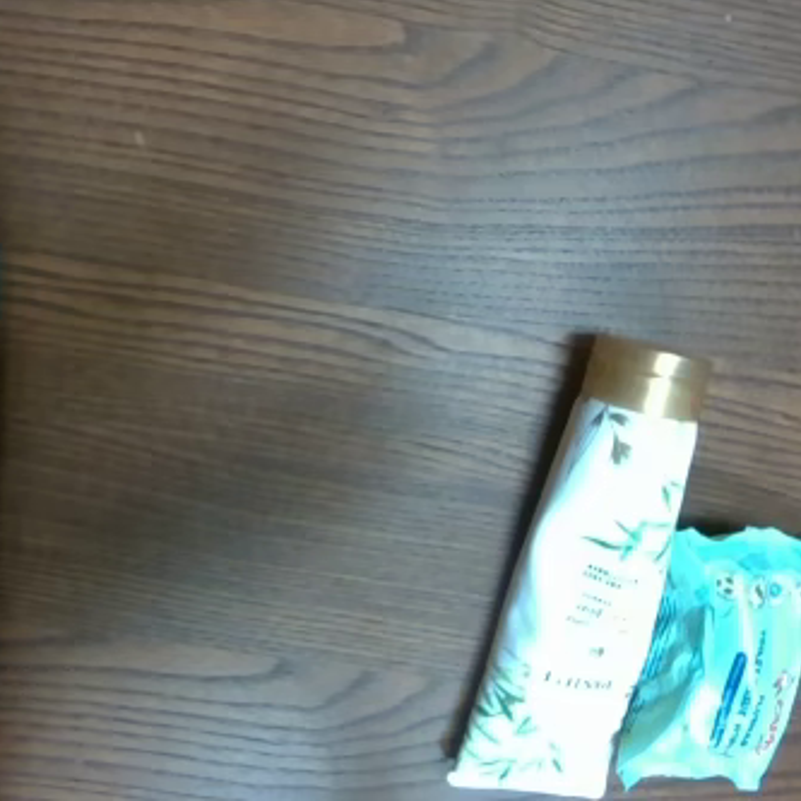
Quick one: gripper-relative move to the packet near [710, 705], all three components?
13.8 cm to the right, 20.1 cm down and 16.3 cm forward
